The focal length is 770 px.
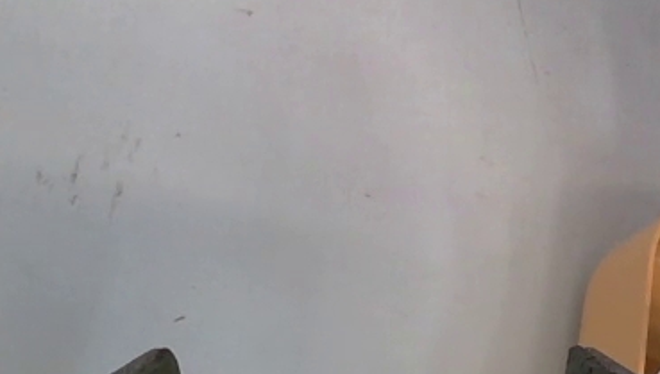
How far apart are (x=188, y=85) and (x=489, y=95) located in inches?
4.68

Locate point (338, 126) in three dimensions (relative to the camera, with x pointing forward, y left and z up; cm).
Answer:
(27.9, -0.4, 2.1)

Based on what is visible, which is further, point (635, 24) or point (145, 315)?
point (635, 24)

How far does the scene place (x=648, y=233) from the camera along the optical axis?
25.5cm

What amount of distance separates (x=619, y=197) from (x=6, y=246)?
0.228 meters

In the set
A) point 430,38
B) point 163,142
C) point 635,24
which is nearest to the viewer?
point 163,142

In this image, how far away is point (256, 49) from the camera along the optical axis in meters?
0.282

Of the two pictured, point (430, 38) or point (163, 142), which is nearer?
point (163, 142)

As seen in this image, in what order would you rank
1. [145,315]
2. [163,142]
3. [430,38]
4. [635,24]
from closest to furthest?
1. [145,315]
2. [163,142]
3. [430,38]
4. [635,24]

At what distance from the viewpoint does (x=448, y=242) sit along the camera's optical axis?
0.272 meters

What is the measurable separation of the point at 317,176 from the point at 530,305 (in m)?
0.089

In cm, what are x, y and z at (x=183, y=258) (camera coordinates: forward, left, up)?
(23.8, 4.5, -2.2)

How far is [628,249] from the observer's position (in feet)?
0.858

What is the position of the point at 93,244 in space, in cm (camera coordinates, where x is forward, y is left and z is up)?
(23.1, 6.9, -1.7)

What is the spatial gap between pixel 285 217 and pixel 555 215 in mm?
109

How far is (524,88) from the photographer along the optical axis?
0.318m

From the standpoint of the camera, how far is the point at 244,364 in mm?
229

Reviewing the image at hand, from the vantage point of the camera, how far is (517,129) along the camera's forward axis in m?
0.306

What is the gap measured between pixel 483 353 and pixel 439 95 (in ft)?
0.335

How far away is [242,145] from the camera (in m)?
0.262

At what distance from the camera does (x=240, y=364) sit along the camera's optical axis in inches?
9.00

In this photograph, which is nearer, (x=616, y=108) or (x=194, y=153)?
(x=194, y=153)

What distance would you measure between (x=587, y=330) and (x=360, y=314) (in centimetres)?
8.2
